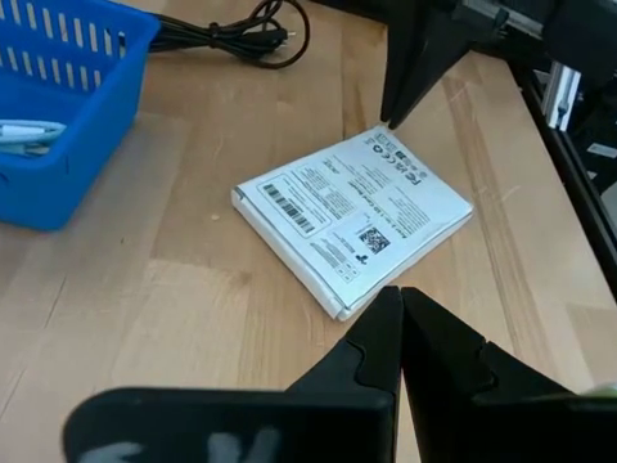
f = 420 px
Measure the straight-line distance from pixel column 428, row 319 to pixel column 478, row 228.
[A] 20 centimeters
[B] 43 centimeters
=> A
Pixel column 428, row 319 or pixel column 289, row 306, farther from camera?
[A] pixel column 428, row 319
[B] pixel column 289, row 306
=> B
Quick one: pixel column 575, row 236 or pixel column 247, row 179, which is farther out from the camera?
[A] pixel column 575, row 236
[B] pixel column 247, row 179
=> A
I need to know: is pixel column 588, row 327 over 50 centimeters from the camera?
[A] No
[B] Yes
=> A
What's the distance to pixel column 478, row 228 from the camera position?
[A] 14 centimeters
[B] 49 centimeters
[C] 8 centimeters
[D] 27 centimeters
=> D
